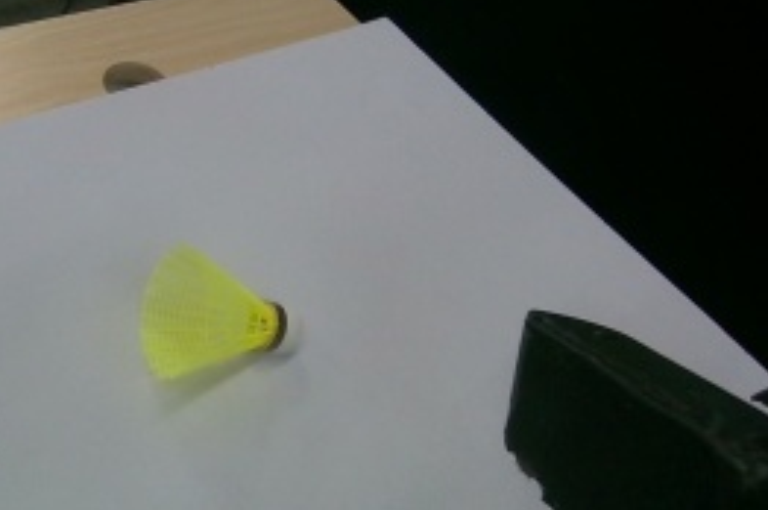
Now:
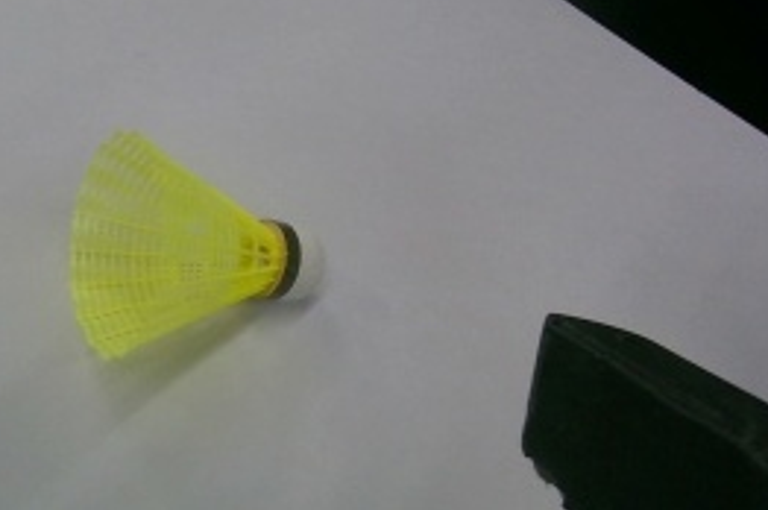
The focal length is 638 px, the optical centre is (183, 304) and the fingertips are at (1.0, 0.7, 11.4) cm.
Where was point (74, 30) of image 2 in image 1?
[151, 148]
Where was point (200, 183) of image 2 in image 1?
[227, 279]
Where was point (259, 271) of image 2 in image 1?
[260, 334]
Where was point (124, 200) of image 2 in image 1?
[176, 278]
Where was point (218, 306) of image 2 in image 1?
[233, 352]
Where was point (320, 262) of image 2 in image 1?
[300, 332]
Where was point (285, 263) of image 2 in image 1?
[277, 330]
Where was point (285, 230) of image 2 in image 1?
[279, 309]
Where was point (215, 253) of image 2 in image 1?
[233, 317]
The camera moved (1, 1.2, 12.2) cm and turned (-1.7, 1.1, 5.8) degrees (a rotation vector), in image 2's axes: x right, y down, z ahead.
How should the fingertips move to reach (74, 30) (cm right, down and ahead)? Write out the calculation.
In image 1: (151, 148)
Lens distortion: small
Corrected for the turn = (151, 148) rotated by (1.7, -1.1, -5.8) degrees = (122, 132)
Shift in y = 132 - 30 = 102 px
Pixels from centre = 132 - 304 = -172 px
Depth = (focal length · move down - pixels from centre · move ahead) / shift = (638 · 1.2 - (-172) · 12.2) / 102 = (765.6 - (-2098.4)) / 102 = 2864 / 102 = 28.1 cm
Right of the camera = (x - centre x) · depth / focal length = (74 - 183) · 28.1 / 638 = -4.8 cm
Down from the camera = (y - centre y) · depth / focal length = (30 - 304) · 28.1 / 638 = -12.1 cm
From the fingertips = (right, down, depth) - fingertips = (-4.8, -12.1, 28.1) - (1.0, 0.7, 11.4) = (-5.8, -12.8, 16.7) cm
If I closed now, would that point be between the fingertips? no
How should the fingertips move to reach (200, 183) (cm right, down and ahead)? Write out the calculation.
In image 1: (227, 279)
Lens distortion: small
Corrected for the turn = (227, 279) rotated by (1.7, -1.1, -5.8) degrees = (211, 256)
Shift in y = 256 - 183 = 73 px
Pixels from centre = 256 - 304 = -48 px
Depth = (focal length · move down - pixels from centre · move ahead) / shift = (638 · 1.2 - (-48) · 12.2) / 73 = (765.6 - (-585.6)) / 73 = 1351.2 / 73 = 18.5 cm
Right of the camera = (x - centre x) · depth / focal length = (200 - 183) · 18.5 / 638 = 0.5 cm
Down from the camera = (y - centre y) · depth / focal length = (183 - 304) · 18.5 / 638 = -3.5 cm
From the fingertips = (right, down, depth) - fingertips = (0.5, -3.5, 18.5) - (1.0, 0.7, 11.4) = (-0.5, -4.2, 7.1) cm
If I closed now, would that point be between the fingertips? no
